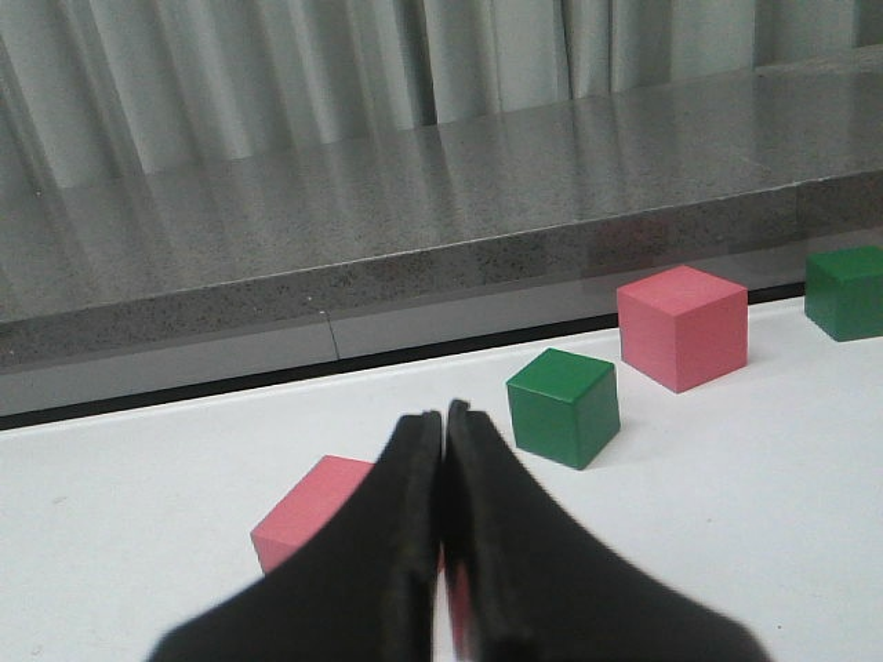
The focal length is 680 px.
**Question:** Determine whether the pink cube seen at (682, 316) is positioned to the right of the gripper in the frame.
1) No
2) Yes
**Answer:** 2)

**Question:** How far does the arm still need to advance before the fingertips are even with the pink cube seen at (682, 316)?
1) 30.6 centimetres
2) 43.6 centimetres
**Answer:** 1)

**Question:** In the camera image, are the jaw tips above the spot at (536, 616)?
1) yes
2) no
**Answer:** 1)

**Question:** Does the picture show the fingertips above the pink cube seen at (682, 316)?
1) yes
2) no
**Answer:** 2)

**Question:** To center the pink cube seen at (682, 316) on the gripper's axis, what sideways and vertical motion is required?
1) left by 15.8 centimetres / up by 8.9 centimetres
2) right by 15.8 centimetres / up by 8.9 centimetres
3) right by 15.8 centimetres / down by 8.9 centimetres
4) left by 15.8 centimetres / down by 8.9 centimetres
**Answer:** 3)

